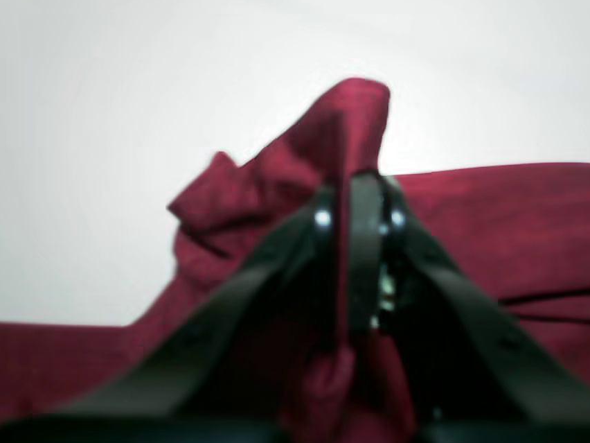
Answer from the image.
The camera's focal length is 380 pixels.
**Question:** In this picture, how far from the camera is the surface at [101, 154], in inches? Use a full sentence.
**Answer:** The estimated depth of the surface at [101, 154] from the camera is 8.6 inches.

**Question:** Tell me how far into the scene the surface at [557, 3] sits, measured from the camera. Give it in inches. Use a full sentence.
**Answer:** The surface at [557, 3] is at a depth of 7.8 inches.

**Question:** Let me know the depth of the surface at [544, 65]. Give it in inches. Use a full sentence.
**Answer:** The surface at [544, 65] has a depth from the camera of 7.4 inches.

